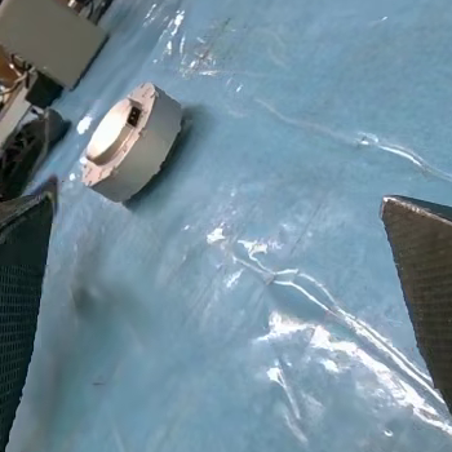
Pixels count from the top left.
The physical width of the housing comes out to 3.2 in.
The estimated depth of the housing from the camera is 13.1 in.
